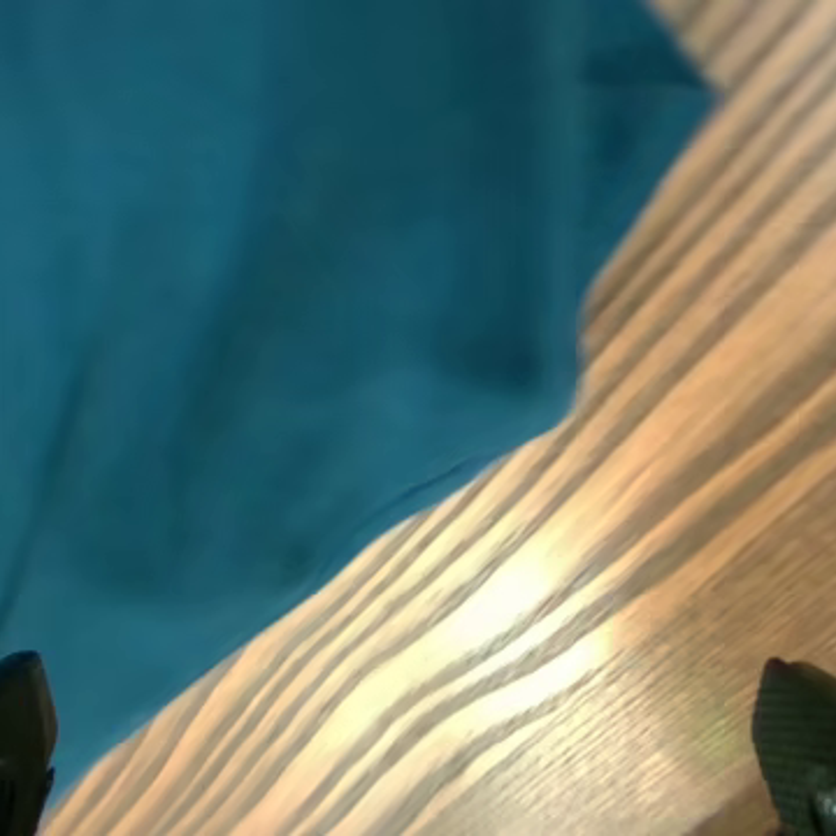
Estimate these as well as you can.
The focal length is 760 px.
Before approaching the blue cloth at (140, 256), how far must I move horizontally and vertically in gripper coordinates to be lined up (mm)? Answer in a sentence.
The gripper should go 59 mm to the left and 36 mm up.

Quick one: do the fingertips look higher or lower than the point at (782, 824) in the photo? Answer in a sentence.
The fingertips are higher in the photo.

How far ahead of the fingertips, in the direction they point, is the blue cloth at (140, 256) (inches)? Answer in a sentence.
In the gripper's forward direction, the gap from the tips to the blue cloth at (140, 256) measures 3.3 in.

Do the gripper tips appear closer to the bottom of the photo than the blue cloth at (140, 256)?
Yes.

